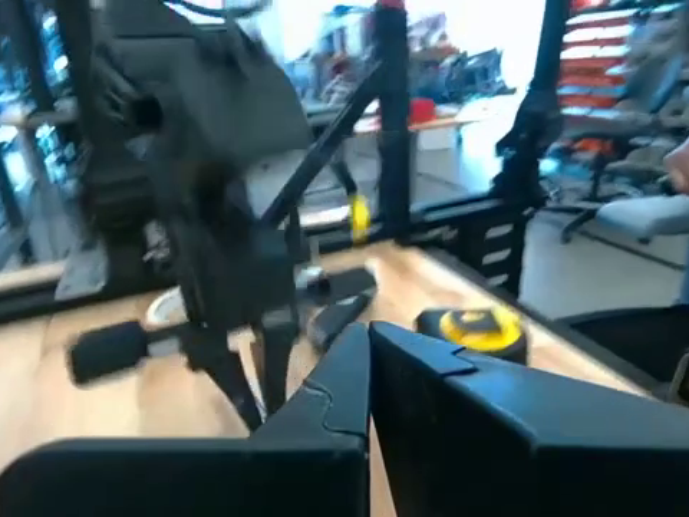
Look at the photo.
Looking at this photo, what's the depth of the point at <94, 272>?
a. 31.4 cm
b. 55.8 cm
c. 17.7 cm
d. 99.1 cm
b.
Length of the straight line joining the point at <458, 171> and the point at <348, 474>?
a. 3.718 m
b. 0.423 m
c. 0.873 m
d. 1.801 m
a.
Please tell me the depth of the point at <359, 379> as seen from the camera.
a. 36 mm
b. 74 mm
b.
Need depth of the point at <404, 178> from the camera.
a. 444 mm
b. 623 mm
b.
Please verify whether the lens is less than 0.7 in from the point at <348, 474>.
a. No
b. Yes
a.
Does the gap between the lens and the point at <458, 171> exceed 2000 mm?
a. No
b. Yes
b.
